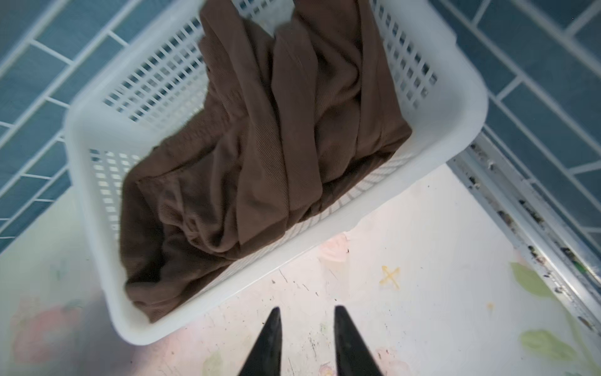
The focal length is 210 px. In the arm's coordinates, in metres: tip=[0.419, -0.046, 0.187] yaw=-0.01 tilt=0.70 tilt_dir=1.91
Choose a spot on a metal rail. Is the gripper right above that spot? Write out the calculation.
Metal rail: at (520, 208)
Where the gripper would land: (342, 267)
Offset right in the picture ≈ 0.209 m
Offset up in the picture ≈ 0.063 m
Picture right, in the arm's axes = (cos(yaw), sin(yaw)) = (cos(-0.01), sin(-0.01)) = (1.000, -0.010)
Picture up, in the arm's axes = (-sin(yaw), cos(yaw)) = (0.010, 1.000)
Move = offset right × picture right + offset up × picture up = 0.209 × (1.000, -0.010) + 0.063 × (0.010, 1.000) = (0.210, 0.061) m
New position = tip + move = (0.419, -0.046) + (0.210, 0.061) = (0.629, 0.015) m
Length of the move = √(0.210² + 0.061²) = 0.219 m
Lined up (within 0.02 m)? 0.219 ≥ 0.02, so no
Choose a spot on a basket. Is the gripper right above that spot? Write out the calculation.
Basket: at (97, 195)
Where the gripper would land: (342, 267)
Offset right in the picture ≈ -0.263 m
Offset up in the picture ≈ 0.079 m
Picture right, in the arm's axes = (cos(yaw), sin(yaw)) = (cos(-0.01), sin(-0.01)) = (1.000, -0.010)
Picture up, in the arm's axes = (-sin(yaw), cos(yaw)) = (0.010, 1.000)
Move = offset right × picture right + offset up × picture up = -0.263 × (1.000, -0.010) + 0.079 × (0.010, 1.000) = (-0.262, 0.082) m
New position = tip + move = (0.419, -0.046) + (-0.262, 0.082) = (0.157, 0.036) m
Length of the move = √((-0.262)² + 0.082²) = 0.275 m
Lined up (within 0.02 m)? 0.275 ≥ 0.02, so no
